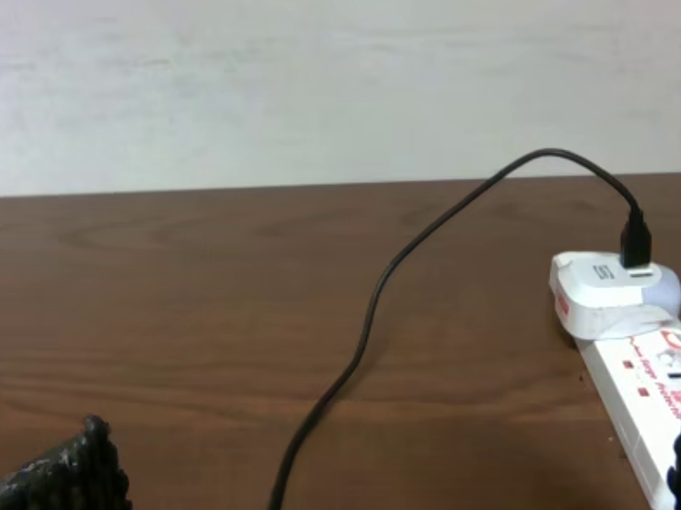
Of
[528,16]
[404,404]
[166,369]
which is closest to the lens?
[404,404]

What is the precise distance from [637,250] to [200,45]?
0.452 metres

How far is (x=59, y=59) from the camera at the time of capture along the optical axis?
592 millimetres

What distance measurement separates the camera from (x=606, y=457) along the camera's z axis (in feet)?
0.915

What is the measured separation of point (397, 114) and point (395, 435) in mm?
372

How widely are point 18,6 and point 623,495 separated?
2.145 feet

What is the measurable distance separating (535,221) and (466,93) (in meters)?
0.154

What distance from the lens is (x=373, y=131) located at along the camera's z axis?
59.8 cm

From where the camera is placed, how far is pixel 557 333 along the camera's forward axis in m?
0.370

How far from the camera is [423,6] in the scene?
1.744 ft

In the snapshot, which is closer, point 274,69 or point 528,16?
point 528,16

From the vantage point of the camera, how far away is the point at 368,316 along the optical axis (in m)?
0.389

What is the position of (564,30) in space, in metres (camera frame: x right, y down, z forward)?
(0.216, -0.217, 0.528)

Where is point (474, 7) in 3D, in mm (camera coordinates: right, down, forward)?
(128, -235, 527)

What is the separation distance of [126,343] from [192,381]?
0.239ft

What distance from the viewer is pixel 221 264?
19.47 inches

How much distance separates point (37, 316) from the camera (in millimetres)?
451

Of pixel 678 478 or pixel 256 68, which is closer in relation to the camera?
pixel 678 478

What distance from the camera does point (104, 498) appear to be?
0.091m

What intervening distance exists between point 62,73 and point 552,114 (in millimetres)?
506

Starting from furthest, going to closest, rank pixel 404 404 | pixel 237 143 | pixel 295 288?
pixel 237 143, pixel 295 288, pixel 404 404

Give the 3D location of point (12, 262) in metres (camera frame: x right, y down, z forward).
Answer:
(-0.298, 0.008, 0.533)

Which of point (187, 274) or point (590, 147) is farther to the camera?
point (590, 147)
